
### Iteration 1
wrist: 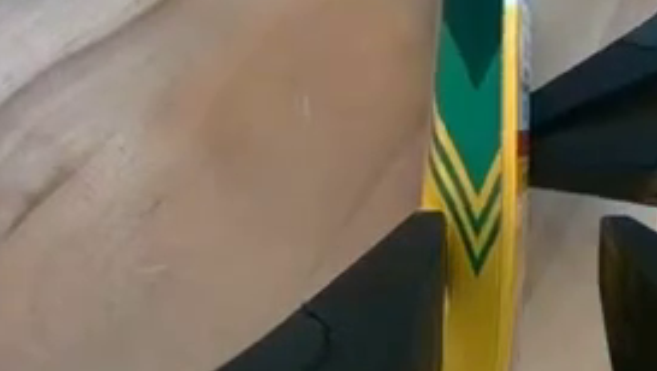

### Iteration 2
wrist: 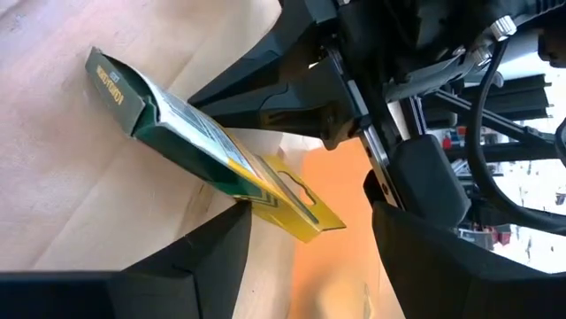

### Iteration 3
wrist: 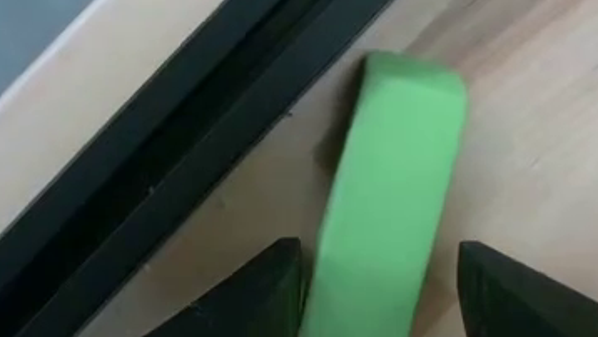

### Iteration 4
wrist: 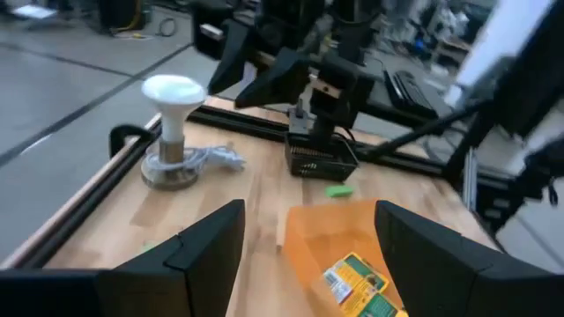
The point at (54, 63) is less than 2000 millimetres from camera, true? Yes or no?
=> no
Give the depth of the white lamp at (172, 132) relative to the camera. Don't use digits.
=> four hundred fifty-seven millimetres
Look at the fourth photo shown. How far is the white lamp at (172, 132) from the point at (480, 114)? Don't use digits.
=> six hundred seventy-three millimetres
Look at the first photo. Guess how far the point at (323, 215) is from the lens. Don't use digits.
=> one hundred forty-seven millimetres
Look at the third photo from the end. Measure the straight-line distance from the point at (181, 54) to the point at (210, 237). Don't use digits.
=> one hundred seven millimetres
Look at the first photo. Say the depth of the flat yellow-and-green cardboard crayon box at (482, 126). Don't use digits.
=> one hundred eleven millimetres
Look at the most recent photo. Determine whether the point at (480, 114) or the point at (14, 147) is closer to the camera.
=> the point at (480, 114)
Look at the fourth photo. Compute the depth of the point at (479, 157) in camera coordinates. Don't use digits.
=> seven hundred seventy-seven millimetres
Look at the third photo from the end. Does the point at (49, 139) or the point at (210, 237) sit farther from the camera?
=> the point at (49, 139)
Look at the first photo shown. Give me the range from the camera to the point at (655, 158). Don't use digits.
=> one hundred forty-nine millimetres
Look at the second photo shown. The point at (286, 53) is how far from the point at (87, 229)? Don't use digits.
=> one hundred thirteen millimetres
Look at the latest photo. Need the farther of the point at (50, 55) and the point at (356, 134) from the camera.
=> the point at (50, 55)
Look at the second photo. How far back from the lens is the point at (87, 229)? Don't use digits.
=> one hundred six millimetres
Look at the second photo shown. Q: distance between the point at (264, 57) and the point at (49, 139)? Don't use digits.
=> ninety-three millimetres
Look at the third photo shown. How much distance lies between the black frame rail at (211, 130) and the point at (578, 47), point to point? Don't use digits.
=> seventy-six millimetres
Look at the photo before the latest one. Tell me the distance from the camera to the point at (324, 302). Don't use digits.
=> ninety-nine millimetres
